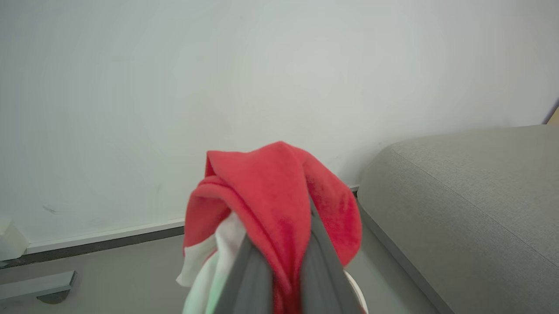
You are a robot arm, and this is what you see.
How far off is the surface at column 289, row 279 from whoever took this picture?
6.7 cm.
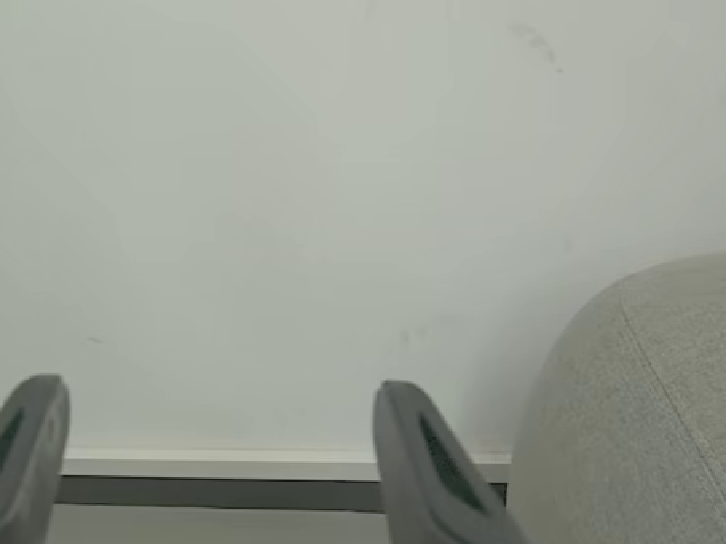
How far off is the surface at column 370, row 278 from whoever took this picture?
63.0 cm.
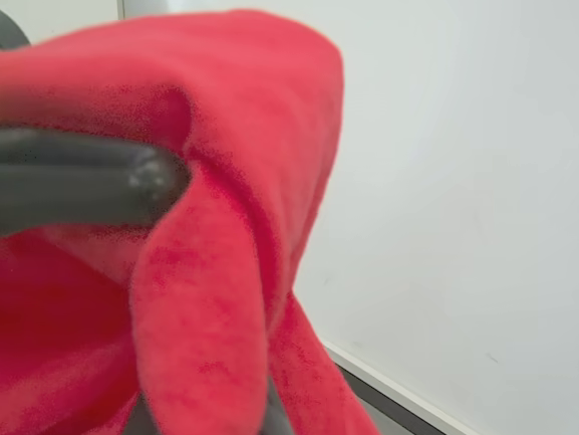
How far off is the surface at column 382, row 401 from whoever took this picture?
81.7 cm.
